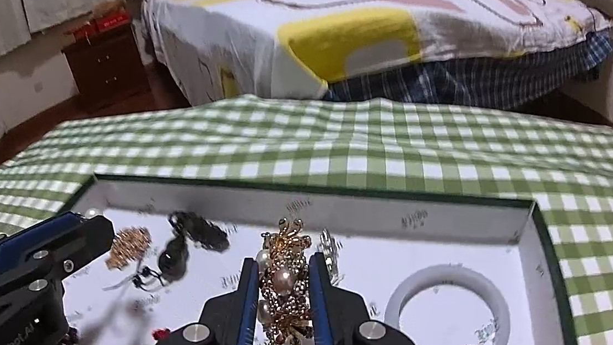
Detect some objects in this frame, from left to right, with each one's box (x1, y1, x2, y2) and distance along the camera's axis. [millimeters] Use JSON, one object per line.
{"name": "brown wooden nightstand", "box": [63, 24, 148, 111], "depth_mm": 1750}
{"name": "silver rhinestone jewelry", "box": [317, 229, 340, 285], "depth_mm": 202}

